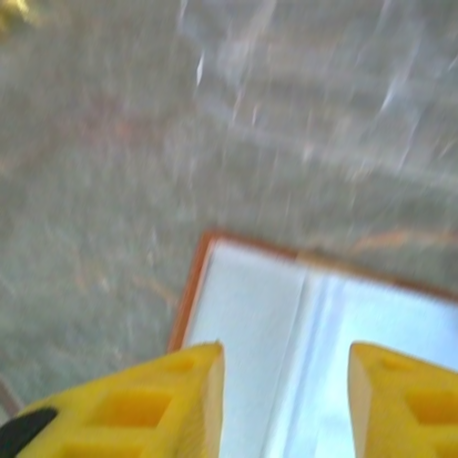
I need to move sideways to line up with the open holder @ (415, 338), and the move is 4 cm right.
